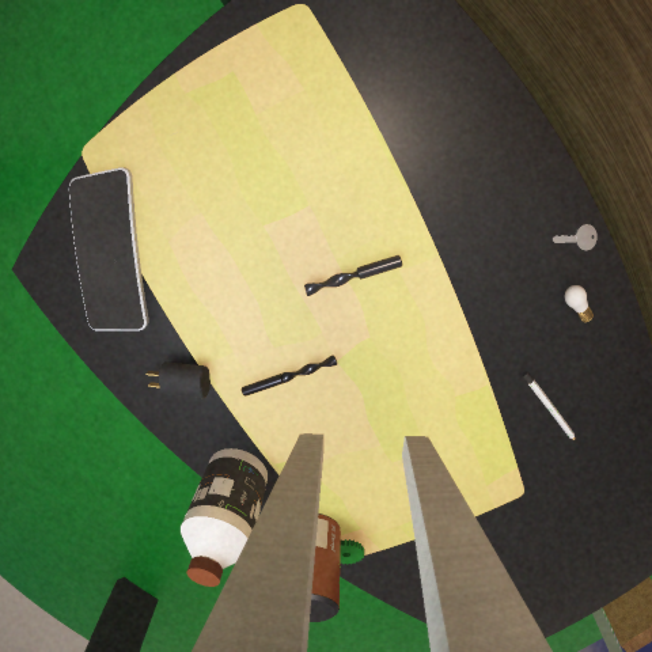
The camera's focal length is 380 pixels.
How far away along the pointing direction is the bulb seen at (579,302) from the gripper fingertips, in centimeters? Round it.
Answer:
21 centimeters from the fingertips.
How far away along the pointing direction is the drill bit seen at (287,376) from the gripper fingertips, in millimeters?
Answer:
223 millimeters or so.
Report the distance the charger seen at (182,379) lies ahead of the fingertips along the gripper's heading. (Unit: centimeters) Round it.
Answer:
About 20 centimeters, forward only.
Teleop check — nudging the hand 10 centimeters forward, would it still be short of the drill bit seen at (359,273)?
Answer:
Yes.
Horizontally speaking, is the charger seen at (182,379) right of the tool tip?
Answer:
No.
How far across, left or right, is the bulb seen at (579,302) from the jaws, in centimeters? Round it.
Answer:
Estimate: 21 centimeters to the right.
